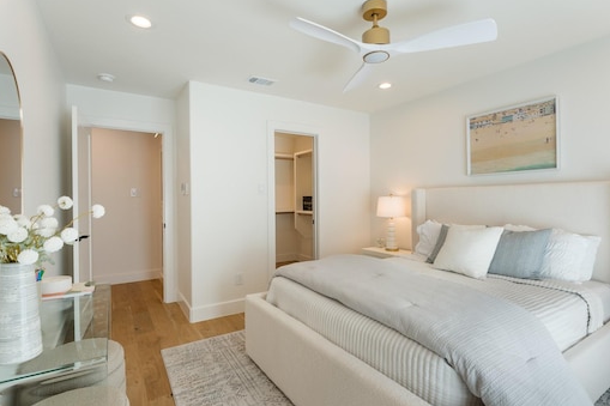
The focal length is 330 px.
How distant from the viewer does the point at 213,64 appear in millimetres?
2797

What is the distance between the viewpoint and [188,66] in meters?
2.84

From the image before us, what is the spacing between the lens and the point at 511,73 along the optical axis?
2.95 m

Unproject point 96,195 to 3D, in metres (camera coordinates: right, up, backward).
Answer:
(-2.80, 0.10, -4.39)

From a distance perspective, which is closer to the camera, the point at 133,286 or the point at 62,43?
the point at 62,43

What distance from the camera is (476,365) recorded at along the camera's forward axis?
119 centimetres

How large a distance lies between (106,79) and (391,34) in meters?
2.60

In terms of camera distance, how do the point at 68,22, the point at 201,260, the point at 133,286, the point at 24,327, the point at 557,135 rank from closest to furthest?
the point at 24,327 < the point at 68,22 < the point at 557,135 < the point at 201,260 < the point at 133,286

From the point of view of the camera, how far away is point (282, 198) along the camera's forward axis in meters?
6.00

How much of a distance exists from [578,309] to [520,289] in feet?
0.94

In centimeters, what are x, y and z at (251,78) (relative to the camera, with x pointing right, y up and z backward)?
(-52, 119, -313)

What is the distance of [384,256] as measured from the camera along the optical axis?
3.66 meters

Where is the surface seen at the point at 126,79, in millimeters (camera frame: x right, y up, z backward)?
(-1692, 1170, -3102)

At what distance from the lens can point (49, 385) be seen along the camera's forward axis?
1.05m

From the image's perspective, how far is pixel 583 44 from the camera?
2516mm

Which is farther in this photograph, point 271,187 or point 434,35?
point 271,187

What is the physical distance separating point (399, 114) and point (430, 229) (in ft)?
5.24

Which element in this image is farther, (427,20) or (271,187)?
(271,187)

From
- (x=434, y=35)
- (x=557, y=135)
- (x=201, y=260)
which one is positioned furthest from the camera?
(x=201, y=260)

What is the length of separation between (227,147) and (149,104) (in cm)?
108

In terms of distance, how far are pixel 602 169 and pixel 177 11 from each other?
3.18 metres

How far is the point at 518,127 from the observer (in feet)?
9.54

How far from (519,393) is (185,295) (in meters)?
3.10
